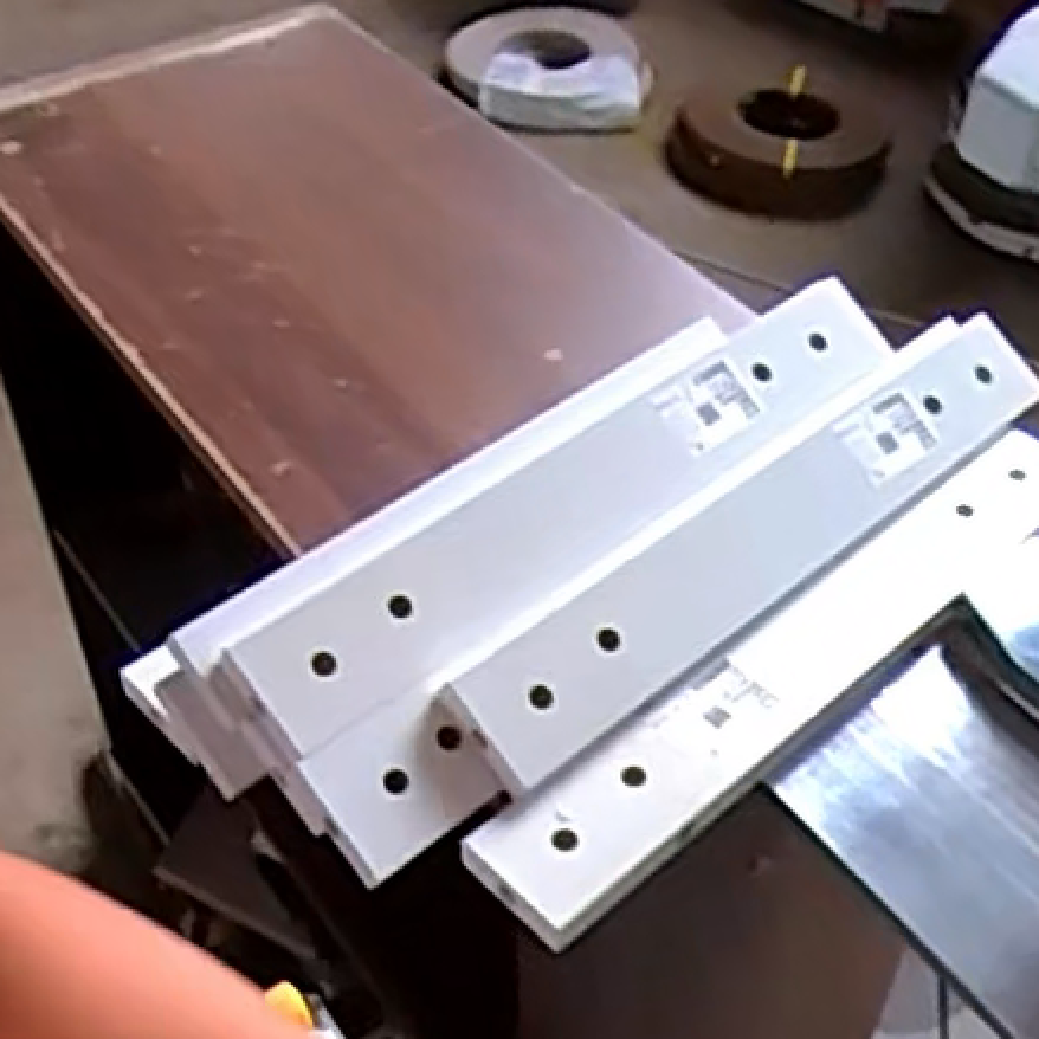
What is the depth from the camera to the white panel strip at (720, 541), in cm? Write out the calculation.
Edges: (484, 743), (1016, 350)
Actual span across the line of sight ≈ 33.7 cm
Span in the image = √((1016 − 484)² + (743 − 350)²) = 661 px
Focal length ≈ 1450 px
Depth = focal length × actual span / span in the image = 1450 × 33.7 / 661 = 73.9 cm
